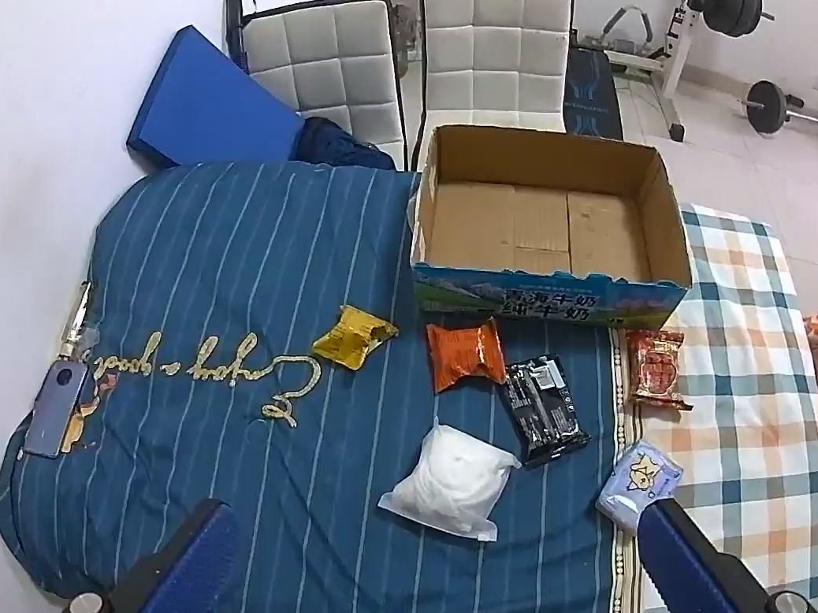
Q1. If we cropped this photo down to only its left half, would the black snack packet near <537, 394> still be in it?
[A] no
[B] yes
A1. A

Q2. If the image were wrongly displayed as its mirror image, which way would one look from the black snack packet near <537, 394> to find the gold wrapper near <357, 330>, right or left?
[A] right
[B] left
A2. A

